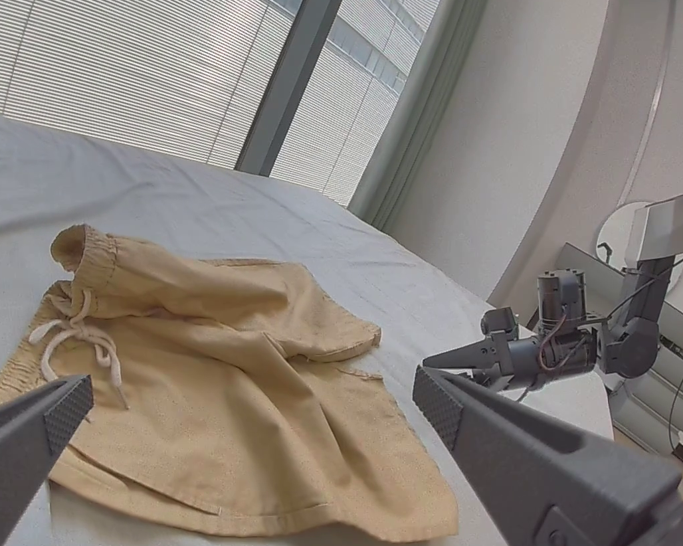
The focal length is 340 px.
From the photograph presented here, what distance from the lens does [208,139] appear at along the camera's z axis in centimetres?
127.3

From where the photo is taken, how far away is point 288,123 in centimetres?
137.7

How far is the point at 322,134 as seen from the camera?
1617 mm

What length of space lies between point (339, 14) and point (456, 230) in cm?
135.9

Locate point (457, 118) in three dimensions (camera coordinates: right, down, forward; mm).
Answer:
(768, -927, 2040)

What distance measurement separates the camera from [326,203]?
151.1cm

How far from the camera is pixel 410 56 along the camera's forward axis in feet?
5.851

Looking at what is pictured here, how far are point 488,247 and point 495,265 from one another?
108 millimetres

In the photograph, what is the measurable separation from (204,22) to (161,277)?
46.76 inches

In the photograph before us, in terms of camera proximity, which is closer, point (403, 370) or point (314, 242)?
point (403, 370)

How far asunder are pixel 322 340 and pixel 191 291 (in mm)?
210

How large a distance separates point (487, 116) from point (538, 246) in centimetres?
105.8

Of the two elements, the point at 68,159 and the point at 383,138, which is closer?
the point at 68,159

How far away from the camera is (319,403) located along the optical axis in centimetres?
36.5

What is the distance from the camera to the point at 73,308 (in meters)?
0.230

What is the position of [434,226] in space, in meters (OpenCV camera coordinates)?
(0.578, -0.273, 2.139)

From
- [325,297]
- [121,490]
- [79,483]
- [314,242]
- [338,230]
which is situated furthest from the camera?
[338,230]

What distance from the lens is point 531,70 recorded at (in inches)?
70.05

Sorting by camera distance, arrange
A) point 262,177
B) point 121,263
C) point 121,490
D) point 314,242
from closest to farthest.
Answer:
point 121,490
point 121,263
point 314,242
point 262,177

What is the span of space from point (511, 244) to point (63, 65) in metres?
2.238

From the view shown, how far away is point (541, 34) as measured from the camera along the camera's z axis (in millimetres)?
1713

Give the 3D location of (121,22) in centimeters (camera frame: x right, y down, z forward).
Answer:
(-67.6, -80.0, 75.6)

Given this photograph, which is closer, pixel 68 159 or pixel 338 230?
pixel 68 159
